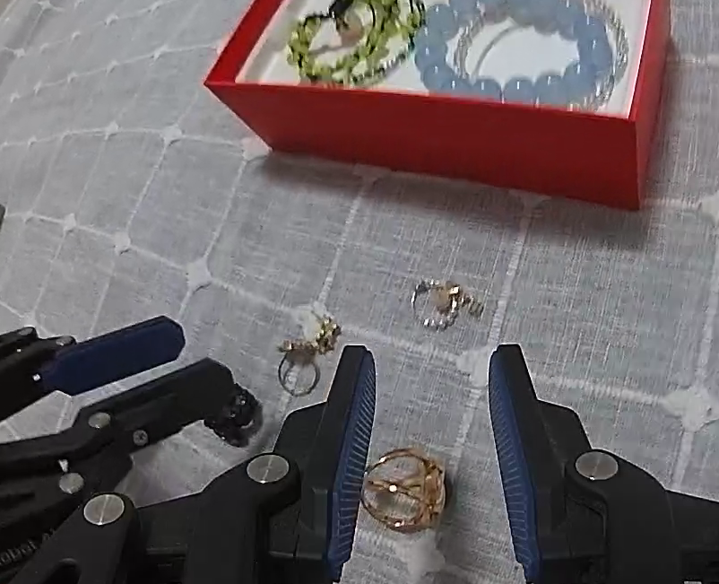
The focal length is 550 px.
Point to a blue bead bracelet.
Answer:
(519, 39)

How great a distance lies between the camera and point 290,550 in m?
0.071

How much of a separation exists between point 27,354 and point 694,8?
0.313 m

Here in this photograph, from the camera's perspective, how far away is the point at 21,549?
0.118 m

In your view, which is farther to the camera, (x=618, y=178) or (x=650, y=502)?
(x=618, y=178)

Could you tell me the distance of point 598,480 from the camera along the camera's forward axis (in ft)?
0.241

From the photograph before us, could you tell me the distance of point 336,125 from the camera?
209mm

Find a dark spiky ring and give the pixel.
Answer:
(237, 415)

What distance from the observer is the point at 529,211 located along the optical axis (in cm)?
19.4

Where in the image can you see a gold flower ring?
(407, 492)

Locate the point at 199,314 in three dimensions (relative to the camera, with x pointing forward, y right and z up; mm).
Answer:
(247, -74, -11)

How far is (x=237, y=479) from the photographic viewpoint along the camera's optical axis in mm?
80

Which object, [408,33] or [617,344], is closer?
[617,344]

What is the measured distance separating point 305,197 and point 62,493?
0.162 m

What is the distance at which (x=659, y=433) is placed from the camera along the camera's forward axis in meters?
0.145

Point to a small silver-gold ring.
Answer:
(447, 303)

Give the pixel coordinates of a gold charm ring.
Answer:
(304,348)

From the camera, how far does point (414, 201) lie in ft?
0.715

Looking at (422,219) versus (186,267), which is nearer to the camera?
(422,219)

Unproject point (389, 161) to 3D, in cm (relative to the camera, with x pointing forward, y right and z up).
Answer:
(22.3, 1.2, 5.3)

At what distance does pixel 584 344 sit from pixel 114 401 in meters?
0.149

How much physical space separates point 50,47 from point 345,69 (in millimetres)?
490

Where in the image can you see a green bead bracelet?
[358, 34]
